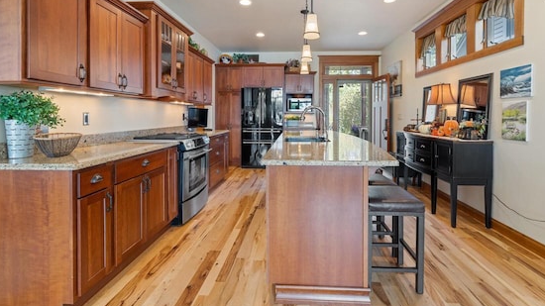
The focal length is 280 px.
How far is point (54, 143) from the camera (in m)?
1.740
